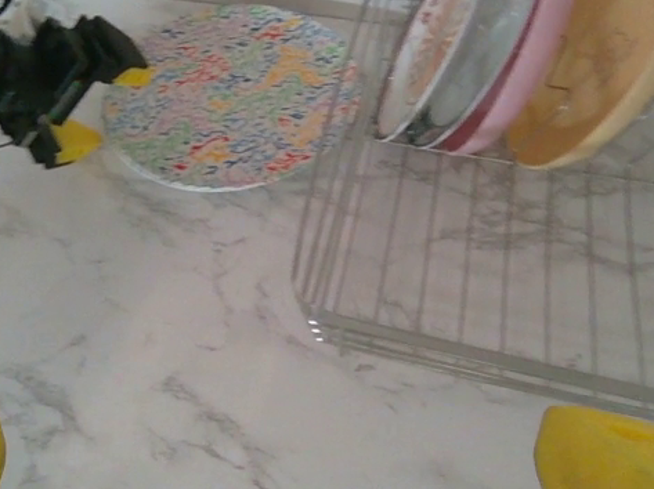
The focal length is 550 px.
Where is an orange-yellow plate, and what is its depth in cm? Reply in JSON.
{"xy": [636, 7], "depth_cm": 36.3}
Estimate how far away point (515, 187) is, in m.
0.479
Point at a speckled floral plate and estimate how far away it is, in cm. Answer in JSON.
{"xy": [231, 113], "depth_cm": 52.9}
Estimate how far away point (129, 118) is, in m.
0.533
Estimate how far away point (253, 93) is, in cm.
54.2
